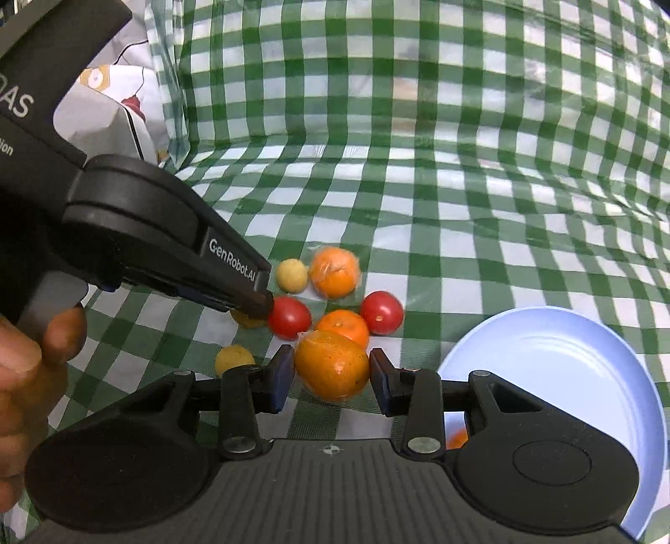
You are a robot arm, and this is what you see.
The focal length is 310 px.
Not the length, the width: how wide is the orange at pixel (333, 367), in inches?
1.4in
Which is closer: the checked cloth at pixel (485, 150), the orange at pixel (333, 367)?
the orange
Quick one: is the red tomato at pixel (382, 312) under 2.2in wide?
yes
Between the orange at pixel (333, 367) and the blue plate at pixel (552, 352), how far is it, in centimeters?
17.2cm
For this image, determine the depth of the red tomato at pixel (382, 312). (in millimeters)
207mm
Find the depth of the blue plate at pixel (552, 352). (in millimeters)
183mm
